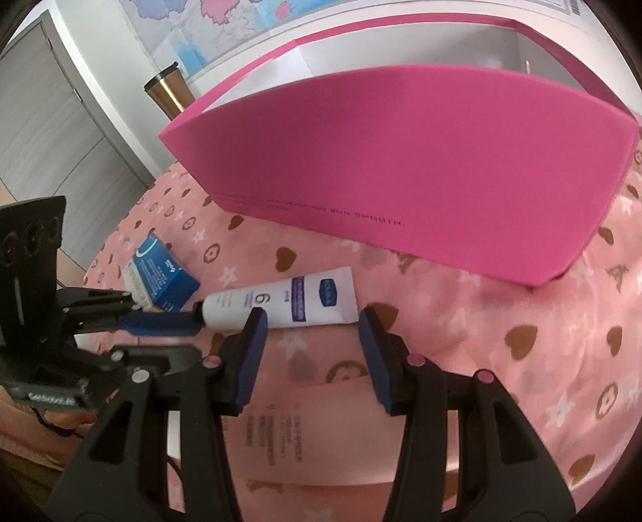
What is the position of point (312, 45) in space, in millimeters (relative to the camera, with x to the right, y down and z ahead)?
(2, -276, 245)

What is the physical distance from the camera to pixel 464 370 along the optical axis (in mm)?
79

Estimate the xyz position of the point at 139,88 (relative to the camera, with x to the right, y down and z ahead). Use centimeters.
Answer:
(-65.9, -62.5, 61.4)

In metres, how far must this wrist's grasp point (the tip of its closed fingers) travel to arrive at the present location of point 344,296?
0.021

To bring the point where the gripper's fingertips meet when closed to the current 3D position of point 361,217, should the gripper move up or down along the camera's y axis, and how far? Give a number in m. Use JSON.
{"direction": "up", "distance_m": 0.055}

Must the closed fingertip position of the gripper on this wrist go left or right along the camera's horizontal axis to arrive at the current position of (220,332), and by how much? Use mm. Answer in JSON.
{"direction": "left", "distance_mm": 62}

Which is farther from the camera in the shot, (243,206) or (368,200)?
(243,206)

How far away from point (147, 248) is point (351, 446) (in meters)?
0.247

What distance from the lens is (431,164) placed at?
7.7 centimetres

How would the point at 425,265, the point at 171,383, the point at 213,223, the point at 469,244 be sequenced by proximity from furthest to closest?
the point at 213,223 → the point at 425,265 → the point at 469,244 → the point at 171,383

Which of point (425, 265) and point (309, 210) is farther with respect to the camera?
point (309, 210)

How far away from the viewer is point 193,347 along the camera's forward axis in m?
0.116

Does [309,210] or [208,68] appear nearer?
[309,210]

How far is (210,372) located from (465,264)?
0.416ft

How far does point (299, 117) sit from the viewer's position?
0.294 feet

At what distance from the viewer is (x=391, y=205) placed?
109mm

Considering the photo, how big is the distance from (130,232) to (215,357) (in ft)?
1.241

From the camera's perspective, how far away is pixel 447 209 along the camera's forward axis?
0.090 metres

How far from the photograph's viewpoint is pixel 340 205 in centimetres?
13.1

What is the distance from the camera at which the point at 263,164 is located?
0.439 ft

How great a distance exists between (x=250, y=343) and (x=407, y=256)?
98mm

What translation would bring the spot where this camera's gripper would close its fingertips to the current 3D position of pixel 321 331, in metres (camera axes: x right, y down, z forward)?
(0.004, 0.007, 0.000)

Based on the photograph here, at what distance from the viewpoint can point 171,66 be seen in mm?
323

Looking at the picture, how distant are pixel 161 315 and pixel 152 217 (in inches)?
9.80

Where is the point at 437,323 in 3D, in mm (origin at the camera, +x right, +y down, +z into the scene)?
(63, 35, 107)

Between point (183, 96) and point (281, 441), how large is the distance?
1.779 ft

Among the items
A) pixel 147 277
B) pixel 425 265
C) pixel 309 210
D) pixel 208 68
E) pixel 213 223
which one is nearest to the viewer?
pixel 425 265
